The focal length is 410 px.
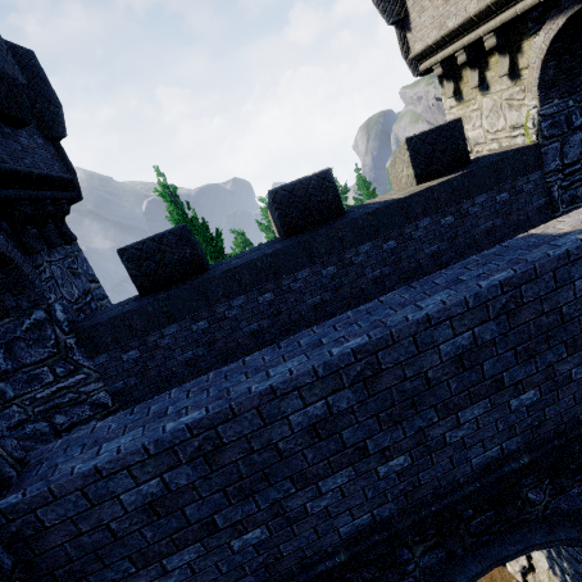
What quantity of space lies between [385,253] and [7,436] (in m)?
6.49

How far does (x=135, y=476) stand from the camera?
13.8 ft

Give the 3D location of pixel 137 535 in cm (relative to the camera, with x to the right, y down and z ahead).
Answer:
(-161, 260, 435)

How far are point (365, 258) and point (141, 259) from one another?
4254 millimetres

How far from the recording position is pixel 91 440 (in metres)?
4.58

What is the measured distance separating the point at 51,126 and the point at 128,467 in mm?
8375

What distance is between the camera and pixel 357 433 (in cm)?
460

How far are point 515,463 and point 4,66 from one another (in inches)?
388

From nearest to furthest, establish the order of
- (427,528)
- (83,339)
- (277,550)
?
(277,550), (427,528), (83,339)

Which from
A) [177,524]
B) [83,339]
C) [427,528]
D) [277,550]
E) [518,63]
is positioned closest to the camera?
[177,524]

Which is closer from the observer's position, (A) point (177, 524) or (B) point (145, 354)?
(A) point (177, 524)

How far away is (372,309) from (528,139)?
20.3 feet

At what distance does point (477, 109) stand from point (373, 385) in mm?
8378

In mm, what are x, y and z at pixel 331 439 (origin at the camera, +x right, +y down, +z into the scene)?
(468, 1687, 4550)

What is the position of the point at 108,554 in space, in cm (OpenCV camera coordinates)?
(-191, 278, 433)

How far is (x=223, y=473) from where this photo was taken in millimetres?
4383

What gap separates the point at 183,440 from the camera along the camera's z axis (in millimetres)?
4220

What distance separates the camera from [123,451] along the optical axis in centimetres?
414

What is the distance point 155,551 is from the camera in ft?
14.5

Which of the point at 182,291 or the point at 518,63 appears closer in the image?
the point at 182,291

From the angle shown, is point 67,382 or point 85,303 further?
point 85,303

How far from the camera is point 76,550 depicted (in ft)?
13.9

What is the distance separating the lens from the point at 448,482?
502 cm
